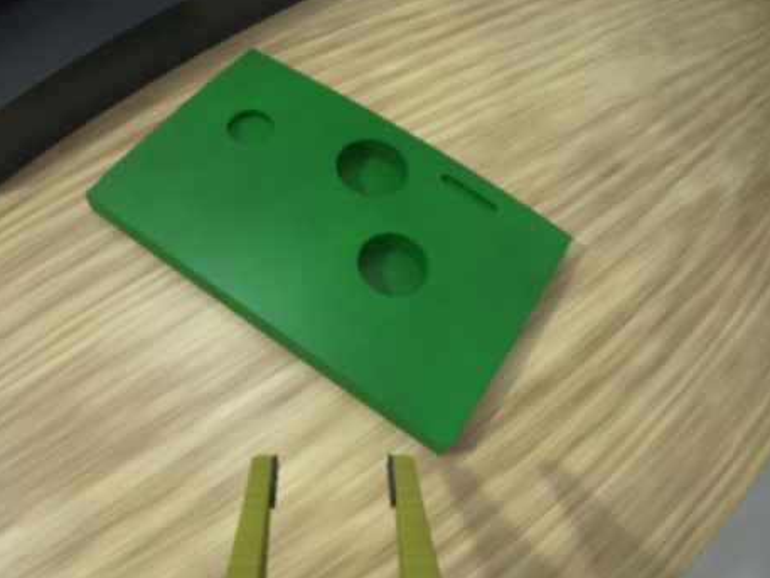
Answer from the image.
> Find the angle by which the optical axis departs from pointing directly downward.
28°
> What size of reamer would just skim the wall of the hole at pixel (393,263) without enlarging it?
1 in
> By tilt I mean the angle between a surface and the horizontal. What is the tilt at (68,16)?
0°
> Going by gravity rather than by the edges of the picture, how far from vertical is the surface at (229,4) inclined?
0°
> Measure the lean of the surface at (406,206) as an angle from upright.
90°
